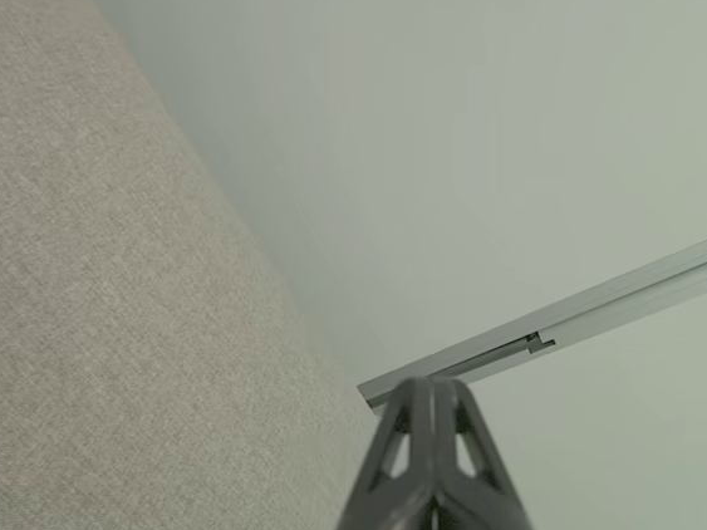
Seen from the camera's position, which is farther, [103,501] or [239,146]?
[239,146]

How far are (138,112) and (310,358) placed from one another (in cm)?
17.6

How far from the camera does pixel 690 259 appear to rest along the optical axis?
0.688 metres

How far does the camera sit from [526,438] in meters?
0.815

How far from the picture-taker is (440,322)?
2.470 feet

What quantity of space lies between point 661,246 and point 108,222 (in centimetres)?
60.9

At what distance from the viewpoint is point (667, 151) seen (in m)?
0.643

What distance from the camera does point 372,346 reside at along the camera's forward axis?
776 mm

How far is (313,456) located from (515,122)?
0.448 metres

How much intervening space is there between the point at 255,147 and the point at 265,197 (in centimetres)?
5.5

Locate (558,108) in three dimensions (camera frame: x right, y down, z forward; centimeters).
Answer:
(21.4, -16.3, 64.3)

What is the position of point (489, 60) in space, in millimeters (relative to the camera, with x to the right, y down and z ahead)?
(137, -204, 634)

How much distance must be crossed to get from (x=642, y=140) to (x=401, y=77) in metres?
0.263

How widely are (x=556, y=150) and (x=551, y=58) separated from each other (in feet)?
0.300

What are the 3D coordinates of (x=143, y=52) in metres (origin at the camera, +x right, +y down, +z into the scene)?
(-0.202, -0.206, 0.669)

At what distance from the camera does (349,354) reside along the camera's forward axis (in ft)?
2.579

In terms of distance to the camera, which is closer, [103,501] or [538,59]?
[103,501]

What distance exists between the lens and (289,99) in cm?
67.3

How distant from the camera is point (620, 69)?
0.619 m

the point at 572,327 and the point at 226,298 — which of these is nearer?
the point at 226,298

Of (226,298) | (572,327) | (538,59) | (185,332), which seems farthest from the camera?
(572,327)

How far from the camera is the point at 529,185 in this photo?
0.676 meters

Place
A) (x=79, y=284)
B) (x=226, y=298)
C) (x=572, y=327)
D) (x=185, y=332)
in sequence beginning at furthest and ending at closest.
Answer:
(x=572, y=327)
(x=226, y=298)
(x=185, y=332)
(x=79, y=284)
